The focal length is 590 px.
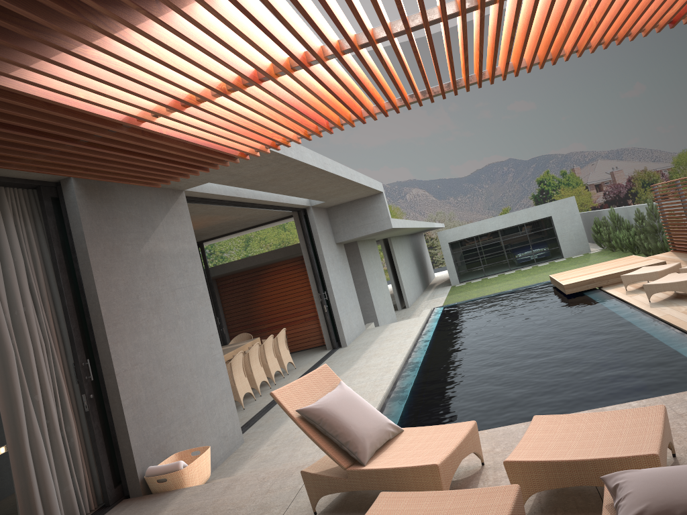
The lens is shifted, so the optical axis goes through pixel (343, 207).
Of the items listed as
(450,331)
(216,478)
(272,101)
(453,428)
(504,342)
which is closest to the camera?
(453,428)

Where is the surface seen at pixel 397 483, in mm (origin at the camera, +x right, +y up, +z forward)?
(324, -1656, 3554)

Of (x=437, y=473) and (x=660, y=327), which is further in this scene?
(x=660, y=327)

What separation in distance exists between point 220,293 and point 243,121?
48.8 ft

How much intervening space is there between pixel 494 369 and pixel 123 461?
464 cm

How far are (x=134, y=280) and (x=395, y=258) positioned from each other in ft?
61.8

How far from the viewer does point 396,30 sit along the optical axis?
3.60 m

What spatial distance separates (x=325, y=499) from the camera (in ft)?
13.5

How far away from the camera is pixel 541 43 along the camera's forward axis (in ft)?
16.2

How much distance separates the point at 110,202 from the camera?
6.02m

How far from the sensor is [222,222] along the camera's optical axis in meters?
12.2

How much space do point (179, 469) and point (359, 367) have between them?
18.0 ft

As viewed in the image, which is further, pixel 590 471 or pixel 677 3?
pixel 677 3

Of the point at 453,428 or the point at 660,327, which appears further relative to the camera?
the point at 660,327

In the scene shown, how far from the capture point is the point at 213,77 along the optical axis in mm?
3660

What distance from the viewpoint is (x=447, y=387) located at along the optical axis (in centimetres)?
750

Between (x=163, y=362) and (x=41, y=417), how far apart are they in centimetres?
141

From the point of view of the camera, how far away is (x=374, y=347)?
12.2m

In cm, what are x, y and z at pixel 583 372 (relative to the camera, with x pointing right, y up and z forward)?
(266, -183, 658)

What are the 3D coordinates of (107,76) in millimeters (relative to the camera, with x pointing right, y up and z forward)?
(-1241, 693, 3119)

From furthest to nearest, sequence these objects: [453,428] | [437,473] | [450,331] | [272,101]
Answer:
[450,331] > [272,101] > [453,428] > [437,473]

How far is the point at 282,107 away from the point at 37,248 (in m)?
2.71

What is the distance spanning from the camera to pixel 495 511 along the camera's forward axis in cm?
271
